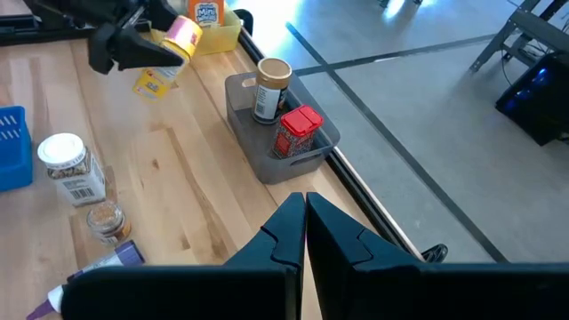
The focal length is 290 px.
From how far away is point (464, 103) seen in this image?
231.7cm

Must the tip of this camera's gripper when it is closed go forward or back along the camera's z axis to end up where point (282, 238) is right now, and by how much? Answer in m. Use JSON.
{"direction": "back", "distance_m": 0.040}

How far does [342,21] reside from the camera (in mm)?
2747

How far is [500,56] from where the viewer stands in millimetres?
2859

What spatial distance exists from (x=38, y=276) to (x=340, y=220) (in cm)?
42.5

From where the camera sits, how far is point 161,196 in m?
0.436

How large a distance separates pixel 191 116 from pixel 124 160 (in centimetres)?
14.0

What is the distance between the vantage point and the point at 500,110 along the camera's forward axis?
2.341 metres

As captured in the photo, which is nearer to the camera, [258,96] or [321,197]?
[321,197]

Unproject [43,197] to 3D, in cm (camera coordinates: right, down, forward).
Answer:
(-33.4, 5.3, 39.9)

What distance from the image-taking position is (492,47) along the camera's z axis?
96.50 inches

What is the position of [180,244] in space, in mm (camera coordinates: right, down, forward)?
(-142, 117, 400)

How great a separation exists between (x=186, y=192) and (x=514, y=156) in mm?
2417

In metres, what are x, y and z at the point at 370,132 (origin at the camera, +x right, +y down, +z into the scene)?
(0.574, -0.175, 1.895)

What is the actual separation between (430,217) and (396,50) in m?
1.677

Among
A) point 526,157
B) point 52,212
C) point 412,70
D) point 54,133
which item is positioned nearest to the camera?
point 52,212

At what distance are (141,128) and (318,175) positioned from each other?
0.320 meters

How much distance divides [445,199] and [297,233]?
188.5 centimetres

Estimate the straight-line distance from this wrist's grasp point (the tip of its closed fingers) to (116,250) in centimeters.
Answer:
33.4

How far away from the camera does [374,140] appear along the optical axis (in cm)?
186.3

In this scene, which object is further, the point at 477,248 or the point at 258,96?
the point at 477,248

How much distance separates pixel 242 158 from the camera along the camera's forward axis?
505mm

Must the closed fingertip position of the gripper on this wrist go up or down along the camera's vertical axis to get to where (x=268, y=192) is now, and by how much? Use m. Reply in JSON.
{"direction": "down", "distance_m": 0.036}

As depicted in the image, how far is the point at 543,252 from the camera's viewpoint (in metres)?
1.596

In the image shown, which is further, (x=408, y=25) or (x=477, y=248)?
(x=408, y=25)

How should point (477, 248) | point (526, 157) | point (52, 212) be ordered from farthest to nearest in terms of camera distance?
1. point (526, 157)
2. point (477, 248)
3. point (52, 212)

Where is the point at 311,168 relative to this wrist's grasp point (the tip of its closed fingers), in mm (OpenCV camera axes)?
(39, -3, 389)
